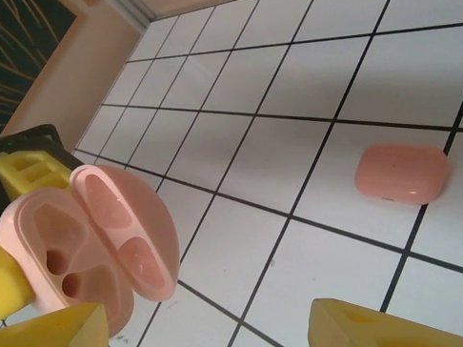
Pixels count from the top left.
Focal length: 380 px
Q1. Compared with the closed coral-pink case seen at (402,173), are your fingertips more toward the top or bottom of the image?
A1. bottom

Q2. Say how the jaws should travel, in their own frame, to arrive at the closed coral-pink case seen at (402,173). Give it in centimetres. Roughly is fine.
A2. 14 centimeters right, 4 centimeters down and 17 centimeters forward

